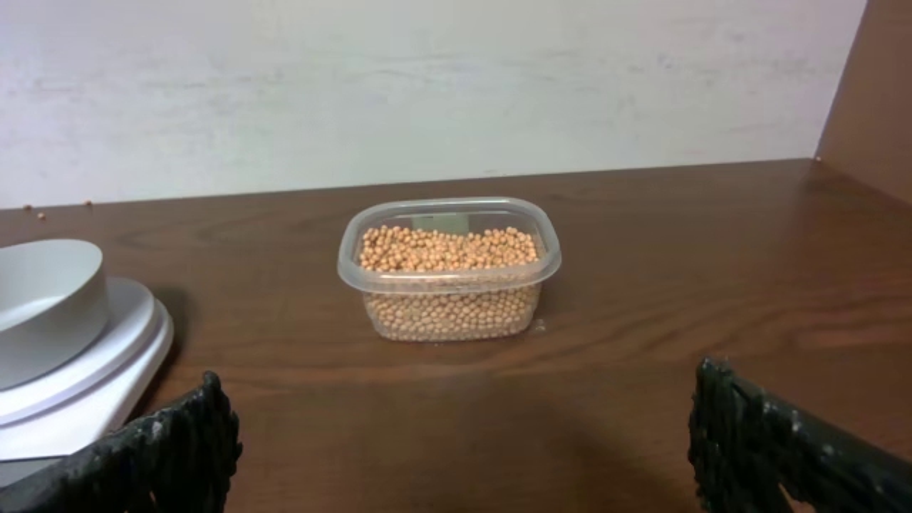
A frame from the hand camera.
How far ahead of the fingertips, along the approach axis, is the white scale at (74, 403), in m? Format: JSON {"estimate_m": 0.145}
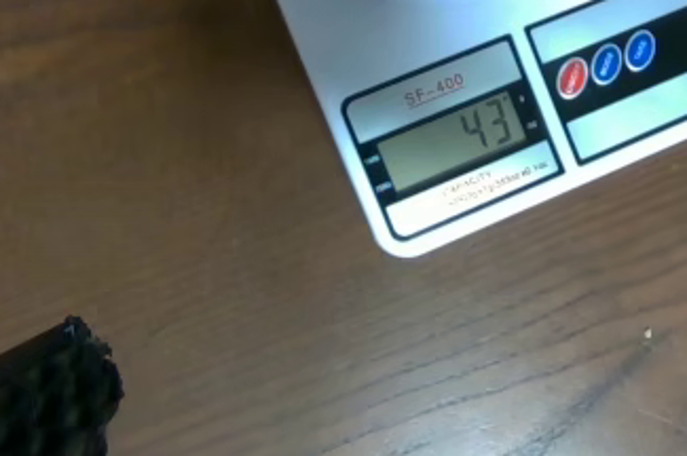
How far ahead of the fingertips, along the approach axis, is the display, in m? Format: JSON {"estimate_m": 0.155}
